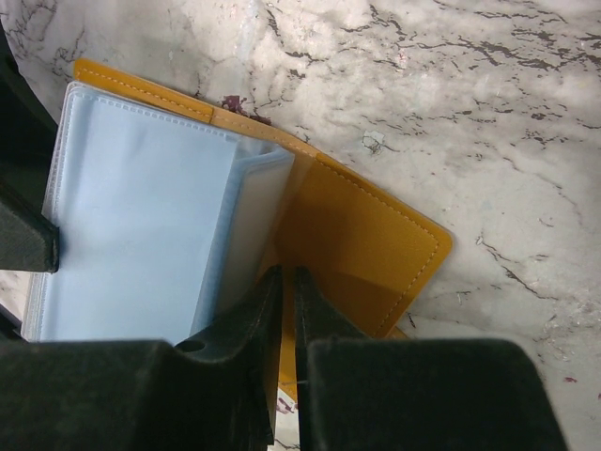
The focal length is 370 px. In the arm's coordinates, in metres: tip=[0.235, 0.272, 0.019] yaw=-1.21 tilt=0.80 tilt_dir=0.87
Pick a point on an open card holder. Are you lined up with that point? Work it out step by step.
Open card holder: pixel (365, 244)
Going straight down, the gripper lands at: (292, 274)
Offset right in the picture ≈ 0.030 m
Offset up in the picture ≈ 0.015 m
Picture right, in the arm's axes = (cos(yaw), sin(yaw)) = (cos(-1.21), sin(-1.21)) = (0.353, -0.936)
Picture up, in the arm's axes = (-sin(yaw), cos(yaw)) = (0.936, 0.353)
Move = offset right × picture right + offset up × picture up = 0.030 × (0.353, -0.936) + 0.015 × (0.936, 0.353) = (0.025, -0.023) m
New position = tip + move = (0.235, 0.272) + (0.025, -0.023) = (0.260, 0.249) m
Distance to move = √(0.025² + (-0.023)²) = 0.034 m
Lined up (within 0.02 m)? 0.034 ≥ 0.02, so no
